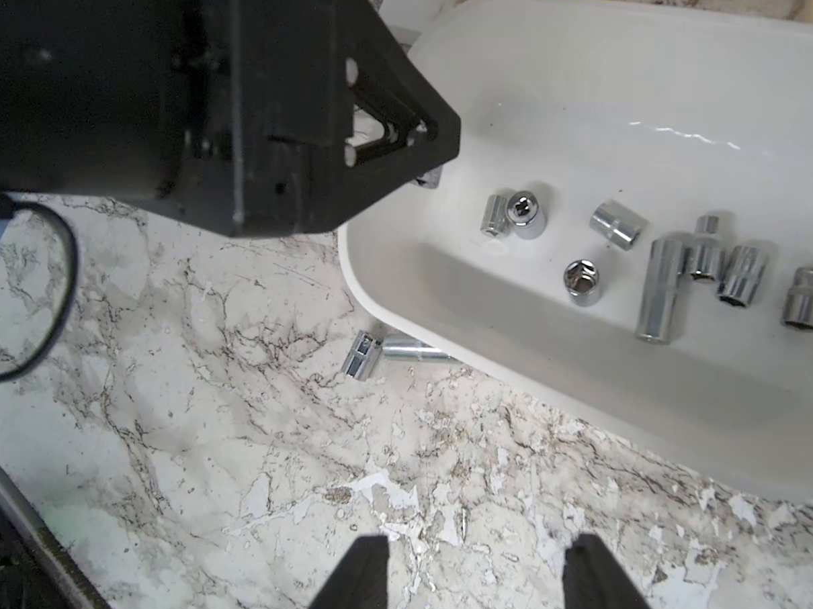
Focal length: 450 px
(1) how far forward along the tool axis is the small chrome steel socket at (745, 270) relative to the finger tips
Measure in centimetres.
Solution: Roughly 13.5 centimetres ahead of the tips.
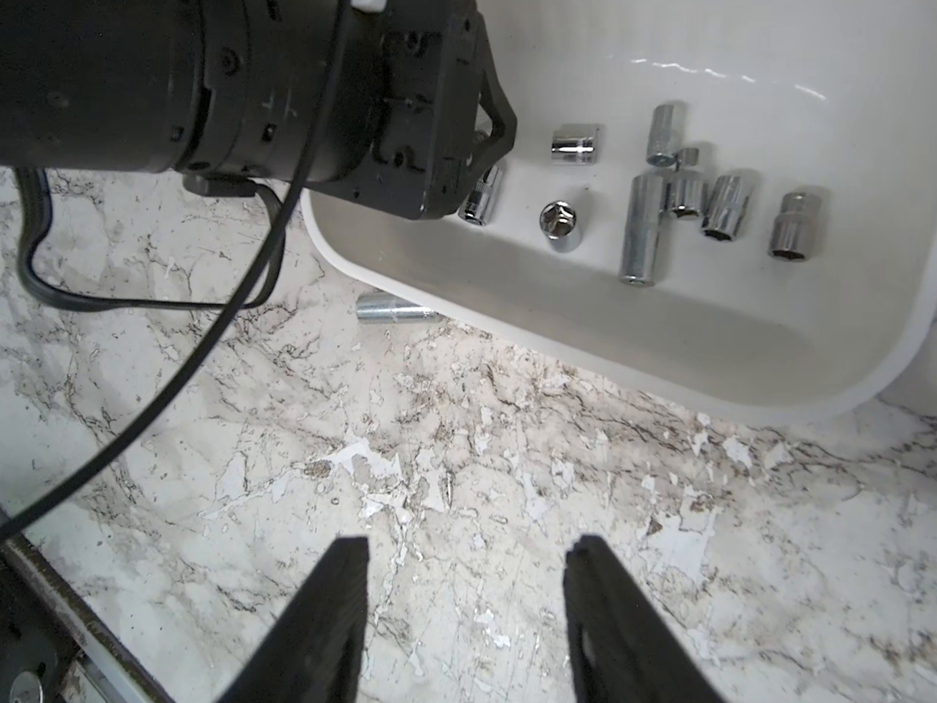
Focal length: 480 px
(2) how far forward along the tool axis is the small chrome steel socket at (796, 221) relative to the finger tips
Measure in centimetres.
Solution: Roughly 13.4 centimetres ahead of the tips.
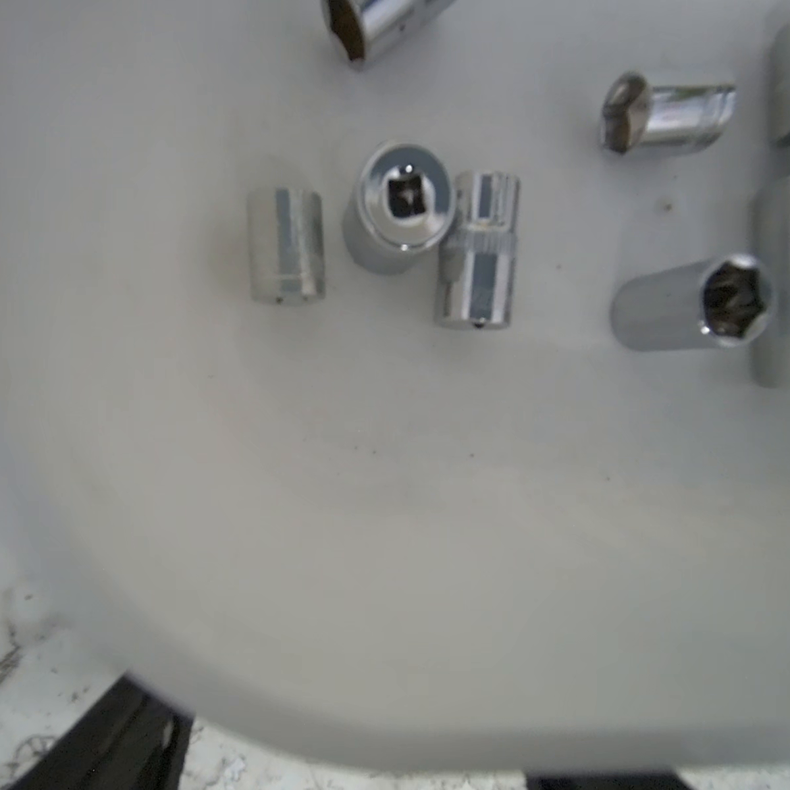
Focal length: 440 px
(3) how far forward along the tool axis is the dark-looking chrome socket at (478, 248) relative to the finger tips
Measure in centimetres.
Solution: Roughly 3.4 centimetres ahead of the tips.
